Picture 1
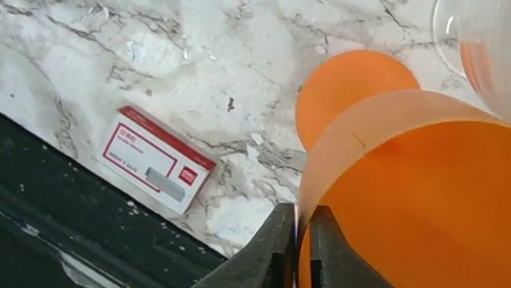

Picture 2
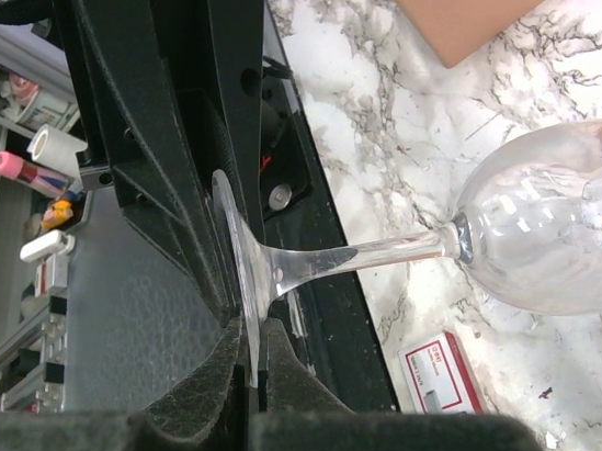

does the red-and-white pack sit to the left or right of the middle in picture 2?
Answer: right
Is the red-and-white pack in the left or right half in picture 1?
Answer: left
